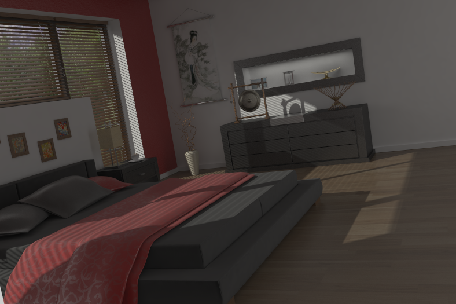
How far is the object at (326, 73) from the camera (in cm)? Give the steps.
Opposite edges: (311, 72), (339, 67)
Real span: about 35.6 cm
Apparent span = sqrt((339 - 311)^2 + (72 - 67)^2) = 28 px
Focal length: about 510 px
Distance from the camera = focal length * real span / apparent span = 510 * 35.6 / 28 = 648.4 cm
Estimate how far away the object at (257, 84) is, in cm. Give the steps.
Opposite edges: (251, 83), (267, 83)
Real span: about 21.1 cm
Apparent span = 267 - 251 = 16 px
Distance from the camera = focal length * real span / apparent span = 510 * 21.1 / 16 = 672.6 cm
